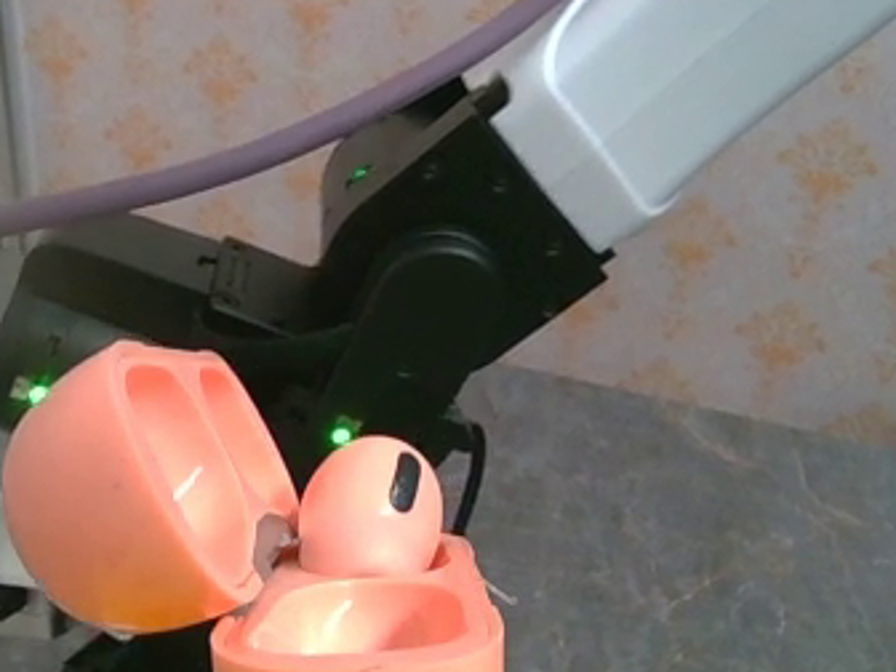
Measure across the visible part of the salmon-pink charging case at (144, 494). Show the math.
True size: about 1.9 cm
Endpoints: (81, 367), (207, 620)
Size in the image = sqrt((207 - 81)^2 + (620 - 367)^2) = 283 px
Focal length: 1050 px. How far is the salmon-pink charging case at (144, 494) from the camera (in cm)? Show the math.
Depth = focal length * true size / size in the image = 1050 * 1.9 / 283 = 7.0 cm
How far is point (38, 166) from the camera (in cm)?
87.2
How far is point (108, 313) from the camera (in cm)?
28.0
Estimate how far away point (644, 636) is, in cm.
50.0
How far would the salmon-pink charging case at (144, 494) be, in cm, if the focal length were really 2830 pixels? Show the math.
Depth = focal length * true size / size in the image = 2830 * 1.9 / 283 = 19.0 cm
